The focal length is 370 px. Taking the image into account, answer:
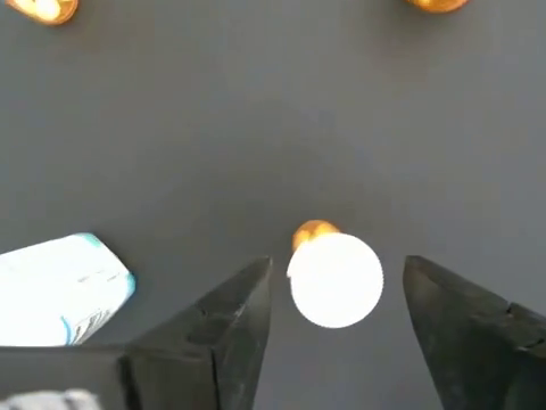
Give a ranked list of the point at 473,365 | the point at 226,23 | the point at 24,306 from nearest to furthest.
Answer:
the point at 473,365, the point at 24,306, the point at 226,23

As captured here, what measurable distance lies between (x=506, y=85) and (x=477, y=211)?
2.25 inches

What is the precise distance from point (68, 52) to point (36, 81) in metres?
0.02

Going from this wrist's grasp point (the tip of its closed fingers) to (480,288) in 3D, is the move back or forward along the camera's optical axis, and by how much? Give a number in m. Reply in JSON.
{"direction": "back", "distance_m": 0.029}

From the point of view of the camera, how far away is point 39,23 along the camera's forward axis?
0.524 feet

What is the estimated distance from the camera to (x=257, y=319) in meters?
0.09

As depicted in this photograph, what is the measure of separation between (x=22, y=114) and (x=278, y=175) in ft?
0.36

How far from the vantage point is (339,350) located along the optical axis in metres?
0.17

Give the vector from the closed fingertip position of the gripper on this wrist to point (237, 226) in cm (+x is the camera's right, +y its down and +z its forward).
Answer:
(-3.5, -1.0, 5.6)

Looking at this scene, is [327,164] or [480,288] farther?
[327,164]

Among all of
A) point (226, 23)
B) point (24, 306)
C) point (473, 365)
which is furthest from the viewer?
point (226, 23)

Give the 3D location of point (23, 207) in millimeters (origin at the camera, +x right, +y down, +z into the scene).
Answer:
(-107, 1, 166)

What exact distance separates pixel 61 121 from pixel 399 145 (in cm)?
14.5

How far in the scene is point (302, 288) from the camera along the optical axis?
0.10m

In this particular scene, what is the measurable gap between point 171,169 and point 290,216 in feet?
0.18

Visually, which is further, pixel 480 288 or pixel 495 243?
pixel 495 243

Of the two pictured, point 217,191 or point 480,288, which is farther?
point 217,191

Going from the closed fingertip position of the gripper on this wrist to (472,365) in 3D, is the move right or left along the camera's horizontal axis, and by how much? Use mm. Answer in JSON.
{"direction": "right", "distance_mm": 20}

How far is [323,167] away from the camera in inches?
6.35

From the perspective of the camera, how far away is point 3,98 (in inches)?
6.40

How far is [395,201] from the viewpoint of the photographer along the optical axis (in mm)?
161

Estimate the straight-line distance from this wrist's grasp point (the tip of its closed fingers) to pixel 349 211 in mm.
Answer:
59

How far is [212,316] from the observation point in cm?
6.9

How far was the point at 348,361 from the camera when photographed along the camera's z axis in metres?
0.17

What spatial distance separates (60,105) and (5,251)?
6.7 cm

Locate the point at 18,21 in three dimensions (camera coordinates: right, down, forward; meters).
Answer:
(-0.104, -0.076, 0.160)

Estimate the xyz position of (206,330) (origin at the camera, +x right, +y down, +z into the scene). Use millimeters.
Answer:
(-11, 21, 64)
